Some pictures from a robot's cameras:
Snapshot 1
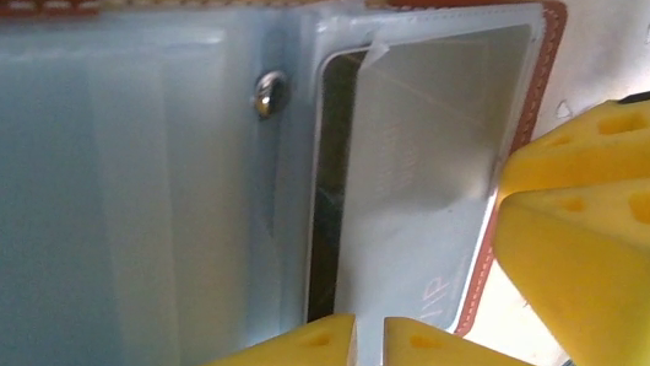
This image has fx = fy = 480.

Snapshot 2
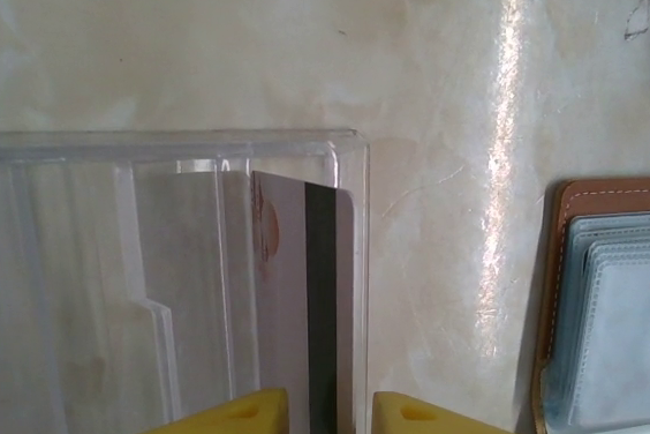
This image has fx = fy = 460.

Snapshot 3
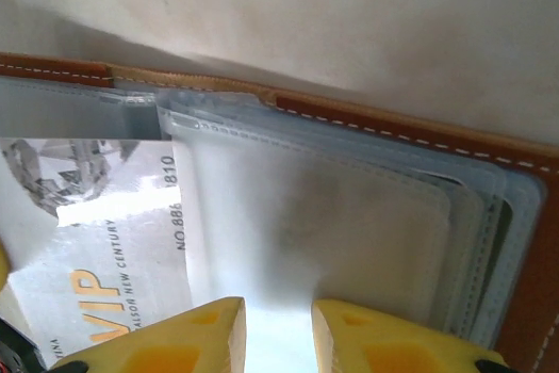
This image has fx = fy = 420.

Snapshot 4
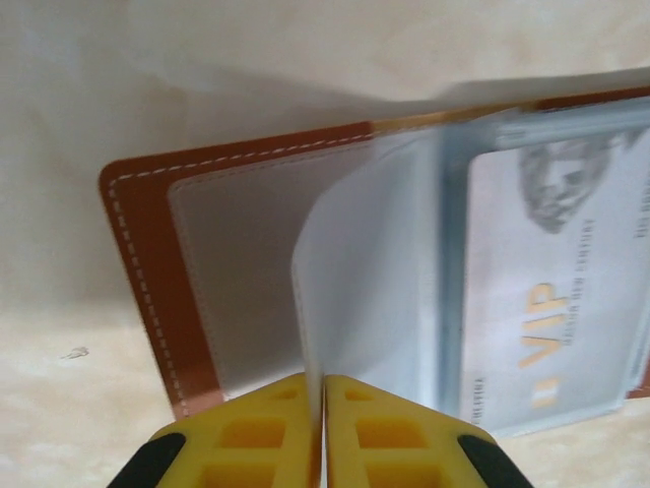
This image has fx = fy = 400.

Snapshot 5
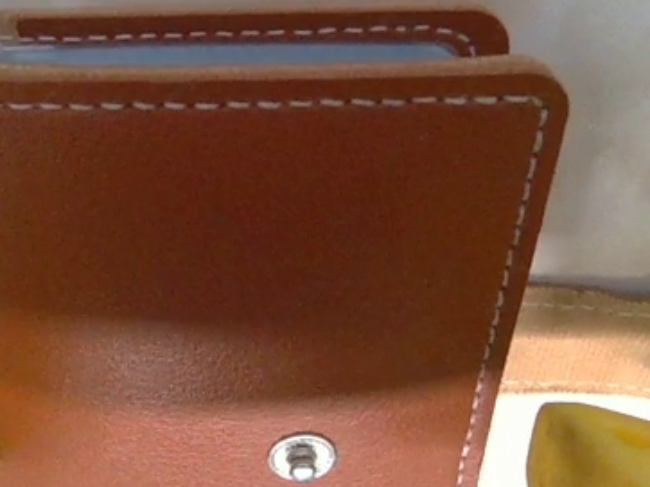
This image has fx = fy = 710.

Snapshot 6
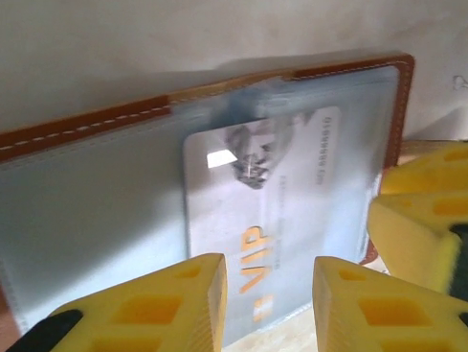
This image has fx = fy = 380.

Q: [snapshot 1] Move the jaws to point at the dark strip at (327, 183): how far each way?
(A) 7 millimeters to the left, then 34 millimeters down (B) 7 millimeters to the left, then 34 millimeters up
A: (B)
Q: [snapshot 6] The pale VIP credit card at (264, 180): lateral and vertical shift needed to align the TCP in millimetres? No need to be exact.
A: 2 millimeters to the left, then 4 millimeters up
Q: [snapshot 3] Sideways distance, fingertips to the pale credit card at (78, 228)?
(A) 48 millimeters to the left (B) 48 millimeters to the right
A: (A)
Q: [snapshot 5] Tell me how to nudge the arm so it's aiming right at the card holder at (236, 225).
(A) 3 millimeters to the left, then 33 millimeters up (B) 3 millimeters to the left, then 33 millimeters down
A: (A)
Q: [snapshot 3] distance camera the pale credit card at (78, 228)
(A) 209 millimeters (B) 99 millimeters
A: (B)
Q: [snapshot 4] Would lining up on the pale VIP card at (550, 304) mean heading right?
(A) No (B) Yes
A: (B)
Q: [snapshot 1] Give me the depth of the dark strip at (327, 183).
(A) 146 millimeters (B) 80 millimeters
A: (B)
